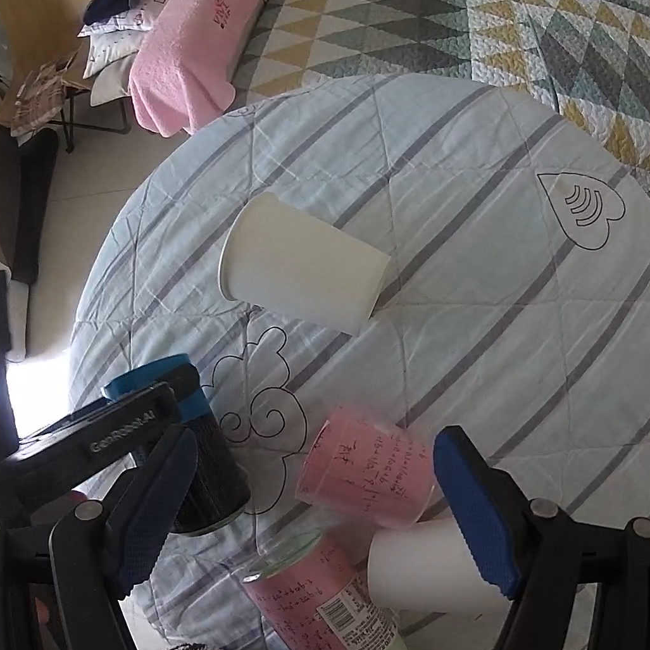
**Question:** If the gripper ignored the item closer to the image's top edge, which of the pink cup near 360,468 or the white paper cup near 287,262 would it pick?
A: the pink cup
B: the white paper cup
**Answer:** A

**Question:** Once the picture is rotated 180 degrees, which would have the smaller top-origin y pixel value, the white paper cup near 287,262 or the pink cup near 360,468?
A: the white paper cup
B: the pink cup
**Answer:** B

